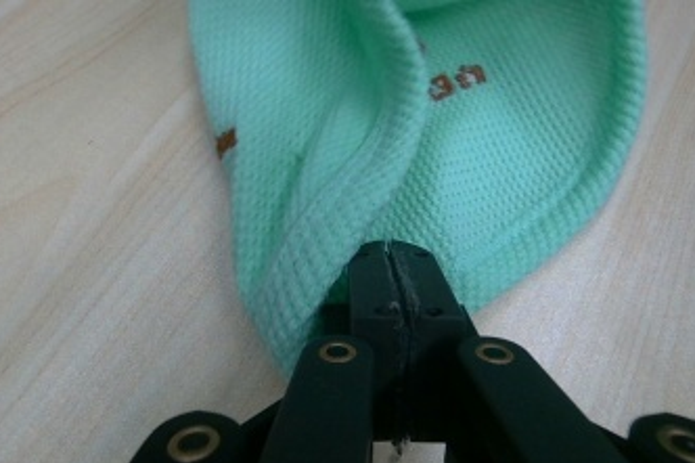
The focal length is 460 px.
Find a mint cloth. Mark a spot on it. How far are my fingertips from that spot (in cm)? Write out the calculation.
Where the fingertips would meet: pixel (386, 281), depth ≈ 11.4 cm
Mint cloth: pixel (423, 120), depth ≈ 10.1 cm
Ahead = object depth − fingertip depth = 10.1 − 11.4 = -1.3 cm
Right of the fingertips ≈ 0.7 cm
Down from the fingertips ≈ -3.7 cm
Total distance = √(ahead² + right² + down²) = √((-1.3)² + 0.7² + (-3.7)²) = 4.0 cm
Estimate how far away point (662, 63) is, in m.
0.152
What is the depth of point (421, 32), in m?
0.138
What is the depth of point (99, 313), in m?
0.110
